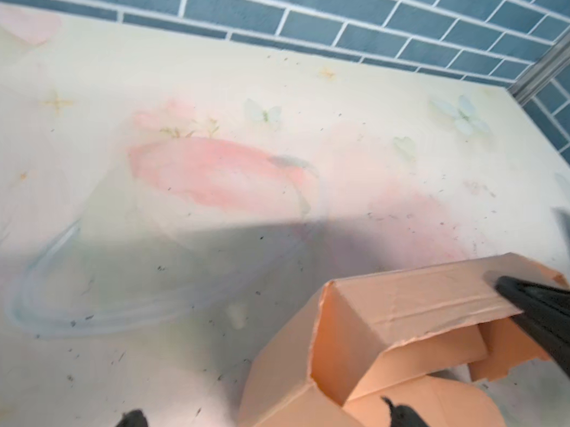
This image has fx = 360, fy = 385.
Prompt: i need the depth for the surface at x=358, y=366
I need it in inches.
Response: About 6.2in.

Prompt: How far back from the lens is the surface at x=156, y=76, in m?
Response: About 0.358m.

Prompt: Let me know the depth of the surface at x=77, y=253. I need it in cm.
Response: About 23.8cm.

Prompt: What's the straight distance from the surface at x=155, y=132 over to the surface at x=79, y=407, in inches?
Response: About 8.2in.

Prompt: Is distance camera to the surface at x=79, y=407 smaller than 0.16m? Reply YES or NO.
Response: NO.

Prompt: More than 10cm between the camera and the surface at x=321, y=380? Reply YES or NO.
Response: YES.

